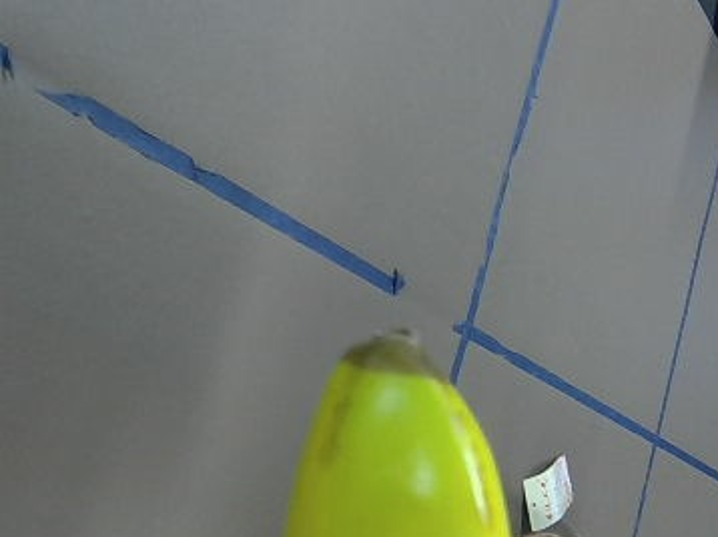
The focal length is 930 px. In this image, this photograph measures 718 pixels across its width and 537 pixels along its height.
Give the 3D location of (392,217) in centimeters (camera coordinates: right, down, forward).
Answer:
(2.0, -3.0, 55.9)

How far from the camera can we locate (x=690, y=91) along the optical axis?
3.037ft

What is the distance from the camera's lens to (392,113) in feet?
1.803

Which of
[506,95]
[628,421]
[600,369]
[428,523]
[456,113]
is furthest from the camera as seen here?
[628,421]

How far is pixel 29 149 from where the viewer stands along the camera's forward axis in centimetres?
36.5

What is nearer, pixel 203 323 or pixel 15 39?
pixel 15 39

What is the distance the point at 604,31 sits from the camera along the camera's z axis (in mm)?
759

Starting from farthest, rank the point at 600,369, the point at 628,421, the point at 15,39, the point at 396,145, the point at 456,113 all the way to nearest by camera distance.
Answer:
the point at 628,421
the point at 600,369
the point at 456,113
the point at 396,145
the point at 15,39

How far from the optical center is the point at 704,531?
3.628 feet

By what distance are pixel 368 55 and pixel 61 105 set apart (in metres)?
0.205

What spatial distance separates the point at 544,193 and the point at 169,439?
37.9 centimetres

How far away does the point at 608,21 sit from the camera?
0.764 metres

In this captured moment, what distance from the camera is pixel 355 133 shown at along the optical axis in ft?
1.722

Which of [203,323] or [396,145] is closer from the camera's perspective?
[203,323]

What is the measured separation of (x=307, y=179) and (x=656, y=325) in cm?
53.6

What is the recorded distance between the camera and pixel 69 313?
0.387 metres

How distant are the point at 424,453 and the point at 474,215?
1.670 ft

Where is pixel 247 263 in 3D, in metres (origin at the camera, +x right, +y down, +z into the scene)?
(-0.056, -0.003, 0.467)

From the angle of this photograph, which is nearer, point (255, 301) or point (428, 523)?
point (428, 523)

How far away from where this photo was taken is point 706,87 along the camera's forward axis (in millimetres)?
960

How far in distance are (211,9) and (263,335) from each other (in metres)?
0.164

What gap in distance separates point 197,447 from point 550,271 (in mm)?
368

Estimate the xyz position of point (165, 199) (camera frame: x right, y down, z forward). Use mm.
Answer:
(-88, -32, 423)
